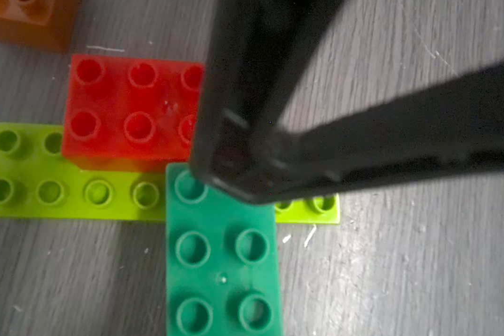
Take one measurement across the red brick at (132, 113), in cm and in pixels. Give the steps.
Actual size ≈ 2.9 cm
Opposite edges: (129, 160), (137, 58)
Size in pixels = √((137 - 129)² + (160 - 58)²) = 102 px
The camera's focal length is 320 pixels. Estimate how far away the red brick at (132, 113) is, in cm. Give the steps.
Depth = focal length · actual size / size in pixels = 320 · 2.9 / 102 = 9.1 cm
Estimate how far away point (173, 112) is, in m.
0.098
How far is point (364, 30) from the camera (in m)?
0.158
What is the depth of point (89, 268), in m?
0.124
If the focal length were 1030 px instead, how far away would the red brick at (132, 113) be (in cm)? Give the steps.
Depth = focal length · actual size / size in pixels = 1030 · 2.9 / 102 = 29.3 cm
